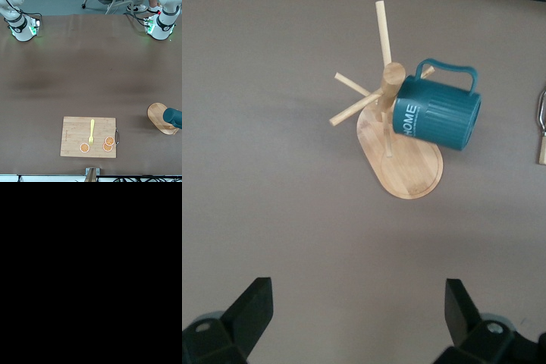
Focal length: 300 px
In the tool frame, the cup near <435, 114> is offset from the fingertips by 0.074 m right, 0.126 m up and 0.169 m forward.
